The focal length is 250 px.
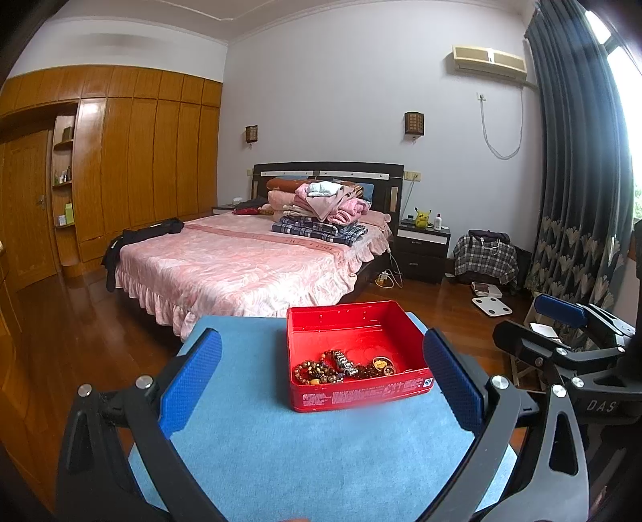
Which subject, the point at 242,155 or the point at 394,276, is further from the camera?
the point at 242,155

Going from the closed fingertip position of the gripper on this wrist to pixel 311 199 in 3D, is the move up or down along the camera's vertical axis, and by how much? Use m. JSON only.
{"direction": "up", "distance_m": 0.440}

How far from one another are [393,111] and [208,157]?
8.893 feet

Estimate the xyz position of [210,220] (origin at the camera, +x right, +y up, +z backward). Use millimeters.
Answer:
(-1058, 408, -2137)

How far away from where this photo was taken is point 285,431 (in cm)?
29.6

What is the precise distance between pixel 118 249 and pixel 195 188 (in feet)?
7.154

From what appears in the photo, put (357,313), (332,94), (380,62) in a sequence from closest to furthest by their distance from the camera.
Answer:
(357,313) < (380,62) < (332,94)

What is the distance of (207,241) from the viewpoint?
1423 millimetres

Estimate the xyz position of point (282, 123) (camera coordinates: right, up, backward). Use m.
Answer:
(-0.508, 1.785, -2.744)

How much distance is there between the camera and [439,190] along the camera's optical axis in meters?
2.178

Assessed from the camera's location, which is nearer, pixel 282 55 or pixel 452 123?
pixel 452 123

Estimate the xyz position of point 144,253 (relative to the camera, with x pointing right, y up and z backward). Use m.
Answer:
(-1.031, 0.062, -1.156)

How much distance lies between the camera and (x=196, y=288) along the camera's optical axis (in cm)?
85.2

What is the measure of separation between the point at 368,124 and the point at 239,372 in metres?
2.616

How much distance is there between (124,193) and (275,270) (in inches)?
104.10

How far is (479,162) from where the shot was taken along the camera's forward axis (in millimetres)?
1903

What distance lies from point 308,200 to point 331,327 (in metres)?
1.121

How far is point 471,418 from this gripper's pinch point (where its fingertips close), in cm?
8.8

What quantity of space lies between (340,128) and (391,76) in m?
0.856

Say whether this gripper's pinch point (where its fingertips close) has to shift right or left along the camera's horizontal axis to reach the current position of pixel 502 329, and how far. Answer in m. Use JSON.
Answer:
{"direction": "right", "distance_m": 0.104}

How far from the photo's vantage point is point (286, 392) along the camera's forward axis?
0.372m

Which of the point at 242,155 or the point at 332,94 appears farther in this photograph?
the point at 242,155

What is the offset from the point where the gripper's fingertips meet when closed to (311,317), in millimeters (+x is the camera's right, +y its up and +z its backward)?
(-23, -83, -400)

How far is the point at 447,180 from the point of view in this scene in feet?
6.918

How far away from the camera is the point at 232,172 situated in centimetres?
332.5

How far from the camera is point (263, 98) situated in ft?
9.060

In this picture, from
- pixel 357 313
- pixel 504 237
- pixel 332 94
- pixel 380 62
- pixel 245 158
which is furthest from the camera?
pixel 245 158
